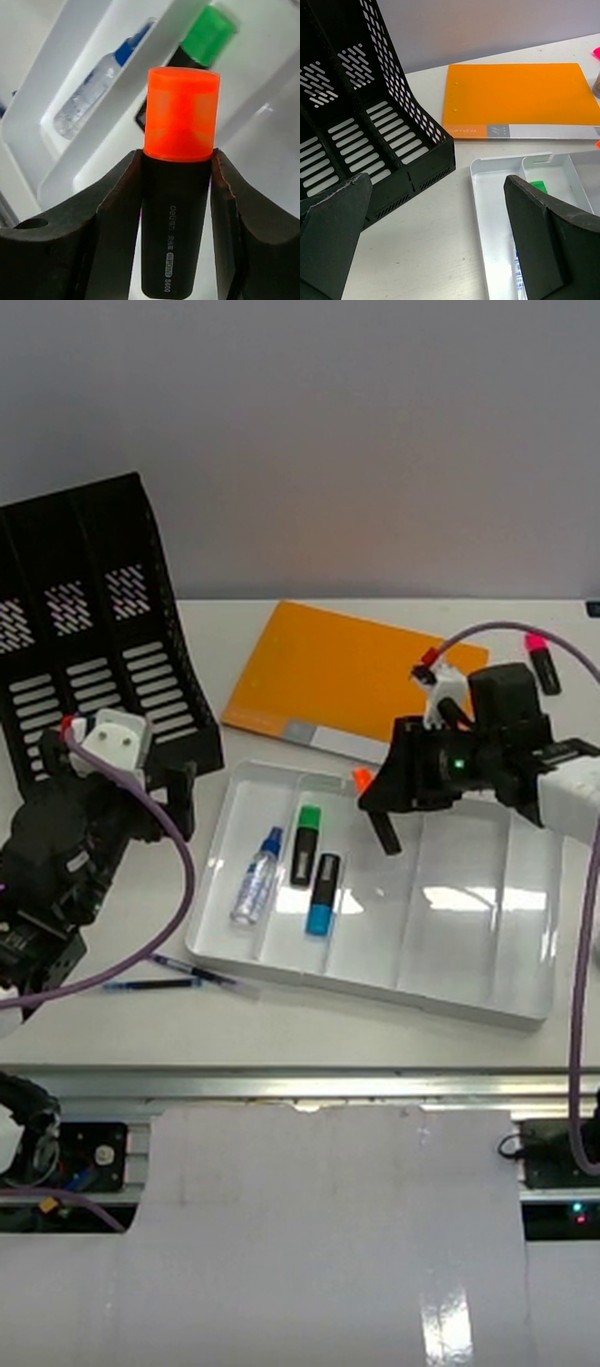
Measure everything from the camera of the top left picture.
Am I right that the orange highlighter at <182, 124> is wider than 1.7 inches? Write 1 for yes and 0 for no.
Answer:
0
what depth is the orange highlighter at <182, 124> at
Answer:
Roughly 13 centimetres.
